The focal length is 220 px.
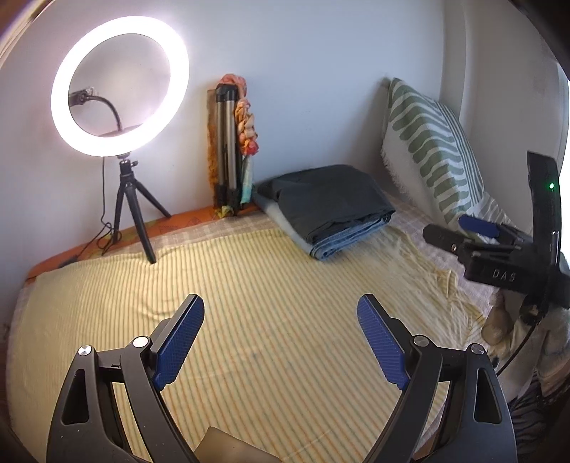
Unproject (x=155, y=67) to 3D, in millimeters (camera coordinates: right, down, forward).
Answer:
(-224, -295, 250)

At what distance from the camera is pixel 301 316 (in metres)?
0.306

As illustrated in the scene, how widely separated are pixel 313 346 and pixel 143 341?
248 millimetres

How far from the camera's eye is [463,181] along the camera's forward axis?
60.4 centimetres

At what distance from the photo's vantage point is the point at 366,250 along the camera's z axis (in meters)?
0.431

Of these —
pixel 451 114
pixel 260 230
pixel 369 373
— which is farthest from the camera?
pixel 451 114

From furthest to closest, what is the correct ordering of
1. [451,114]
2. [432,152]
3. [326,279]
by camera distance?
[451,114]
[432,152]
[326,279]

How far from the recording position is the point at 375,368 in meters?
0.240

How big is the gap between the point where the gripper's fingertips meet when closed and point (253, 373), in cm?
17.0

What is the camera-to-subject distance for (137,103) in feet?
0.890

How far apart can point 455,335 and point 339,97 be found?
0.662 meters

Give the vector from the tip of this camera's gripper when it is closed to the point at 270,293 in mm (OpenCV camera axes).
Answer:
(-19, 54, 204)

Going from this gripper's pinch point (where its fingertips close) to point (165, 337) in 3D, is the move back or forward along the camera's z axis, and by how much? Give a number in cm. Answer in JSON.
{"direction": "back", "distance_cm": 6.0}

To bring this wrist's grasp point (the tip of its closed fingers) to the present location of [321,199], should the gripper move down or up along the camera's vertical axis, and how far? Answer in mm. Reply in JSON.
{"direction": "up", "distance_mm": 111}

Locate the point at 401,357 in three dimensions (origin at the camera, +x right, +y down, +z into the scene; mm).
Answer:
(42, 43, 62)

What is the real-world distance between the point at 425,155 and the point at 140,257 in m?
0.850

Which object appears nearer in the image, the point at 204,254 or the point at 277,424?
the point at 277,424

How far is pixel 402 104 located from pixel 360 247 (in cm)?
56.2

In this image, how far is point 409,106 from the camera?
571mm

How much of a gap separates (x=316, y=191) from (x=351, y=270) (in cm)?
19.5

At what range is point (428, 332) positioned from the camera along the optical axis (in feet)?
0.927

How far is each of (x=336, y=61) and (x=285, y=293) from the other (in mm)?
610

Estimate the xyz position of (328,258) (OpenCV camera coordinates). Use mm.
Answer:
(86, 42, 408)

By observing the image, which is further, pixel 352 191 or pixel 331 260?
pixel 352 191

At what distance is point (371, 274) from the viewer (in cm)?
38.0

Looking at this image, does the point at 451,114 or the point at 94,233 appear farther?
the point at 451,114

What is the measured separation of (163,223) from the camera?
45.7 cm
